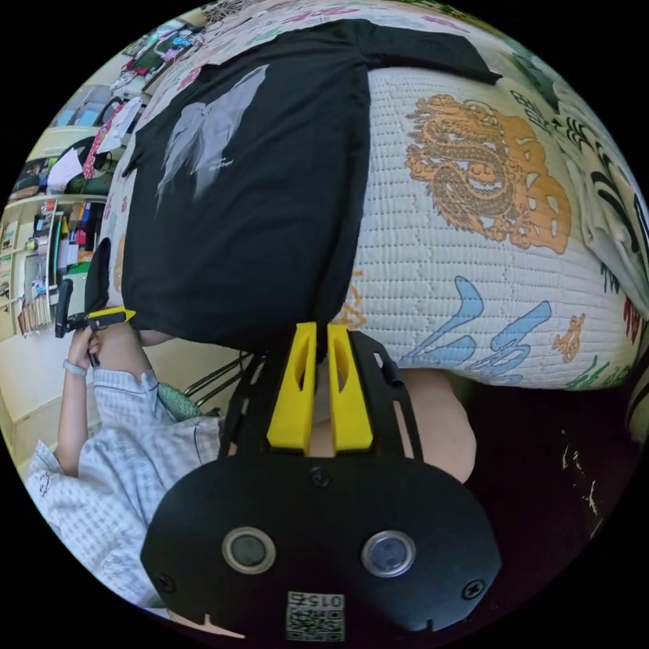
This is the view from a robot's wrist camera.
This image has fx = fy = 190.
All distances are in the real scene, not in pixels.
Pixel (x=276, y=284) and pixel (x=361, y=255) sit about 0.090m from each other.
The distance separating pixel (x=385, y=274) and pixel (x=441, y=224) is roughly 0.064m.
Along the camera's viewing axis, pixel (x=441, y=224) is 0.127m out.
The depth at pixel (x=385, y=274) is 0.151m.
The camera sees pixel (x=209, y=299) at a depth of 0.225m.
